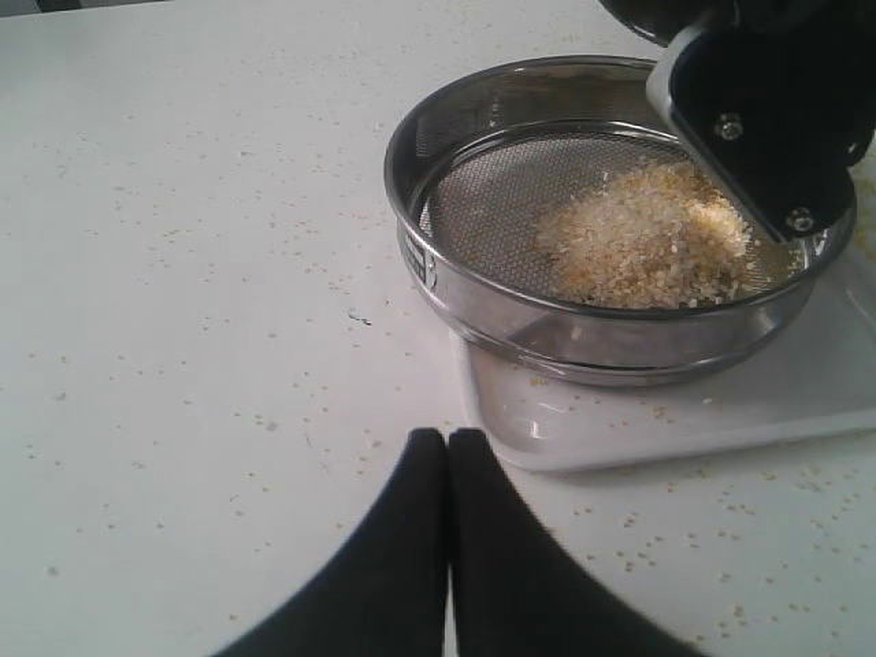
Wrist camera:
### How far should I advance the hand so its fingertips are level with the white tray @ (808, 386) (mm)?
152

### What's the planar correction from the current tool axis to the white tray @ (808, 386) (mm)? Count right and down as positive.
+153, +62

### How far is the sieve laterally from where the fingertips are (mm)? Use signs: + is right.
+43

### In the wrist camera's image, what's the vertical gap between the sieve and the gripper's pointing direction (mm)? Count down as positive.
-20

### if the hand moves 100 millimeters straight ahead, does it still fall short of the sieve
Yep.

